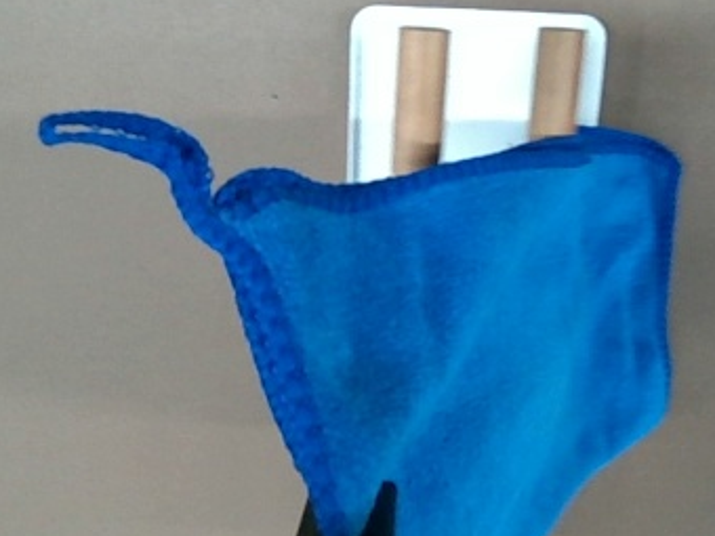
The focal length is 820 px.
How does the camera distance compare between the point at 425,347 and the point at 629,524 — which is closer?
the point at 425,347

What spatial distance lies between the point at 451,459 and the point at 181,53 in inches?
10.25

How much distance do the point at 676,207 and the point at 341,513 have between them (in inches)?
10.78

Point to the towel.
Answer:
[459, 352]

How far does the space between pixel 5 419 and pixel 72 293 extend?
0.275 feet

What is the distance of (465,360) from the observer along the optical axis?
17.4 cm

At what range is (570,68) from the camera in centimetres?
33.5

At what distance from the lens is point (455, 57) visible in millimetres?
346

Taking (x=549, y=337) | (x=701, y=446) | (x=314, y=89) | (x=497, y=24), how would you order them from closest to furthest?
(x=549, y=337)
(x=497, y=24)
(x=314, y=89)
(x=701, y=446)

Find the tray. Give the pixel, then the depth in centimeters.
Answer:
(478,32), 34.1 centimeters

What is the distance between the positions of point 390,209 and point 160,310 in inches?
10.59

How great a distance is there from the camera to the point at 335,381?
0.135 metres

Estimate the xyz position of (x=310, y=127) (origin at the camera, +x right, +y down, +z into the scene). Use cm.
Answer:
(-2.1, -6.4, 36.9)

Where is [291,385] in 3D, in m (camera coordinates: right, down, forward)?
(-0.010, 0.018, 0.126)

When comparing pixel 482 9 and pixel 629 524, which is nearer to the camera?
pixel 482 9

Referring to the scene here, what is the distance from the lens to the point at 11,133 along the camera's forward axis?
0.387m

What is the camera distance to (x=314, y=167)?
0.374 metres

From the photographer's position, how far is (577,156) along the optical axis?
250 mm

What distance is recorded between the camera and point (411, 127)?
352 mm
